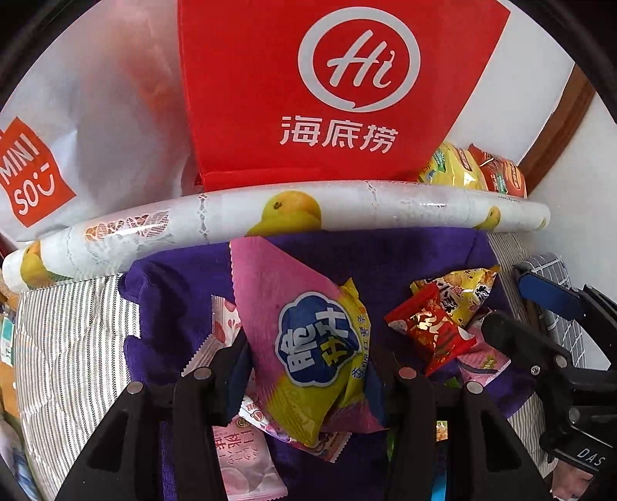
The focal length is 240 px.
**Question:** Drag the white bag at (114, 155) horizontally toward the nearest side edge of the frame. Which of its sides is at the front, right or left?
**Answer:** left

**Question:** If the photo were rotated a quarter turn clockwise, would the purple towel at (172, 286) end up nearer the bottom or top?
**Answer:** top

